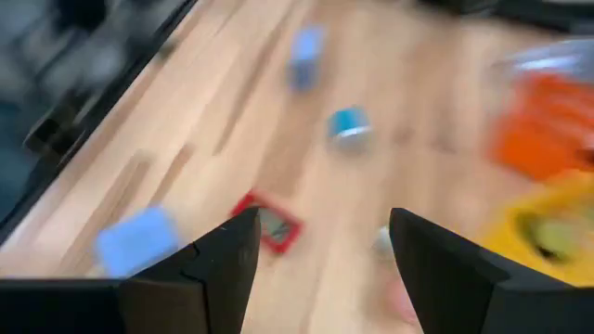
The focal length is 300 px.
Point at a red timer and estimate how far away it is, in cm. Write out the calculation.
Position in the image: (281, 225)
Endpoints: (242, 199), (292, 240)
Apparent size = sqrt((292 - 242)**2 + (240 - 199)**2) = 65 px
Real size ~ 6.3 cm
Depth = focal length * real size / apparent size = 300 * 6.3 / 65 = 29.1 cm
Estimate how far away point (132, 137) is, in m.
0.324
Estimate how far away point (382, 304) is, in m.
0.263
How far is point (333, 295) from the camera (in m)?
0.263
